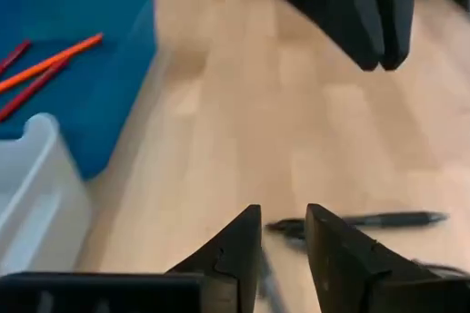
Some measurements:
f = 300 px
sideways alignment to the orange pencil near (94,40) (m; use signs: + is right) = -0.223
the red pencil near (37,84) side-to-side offset (m; count right as positive) = -0.250
left or right the white plastic bin near (27,205) = left
the red pencil near (37,84) offset above or below gripper aim (wrist camera) (m; count down as positive) = -0.031
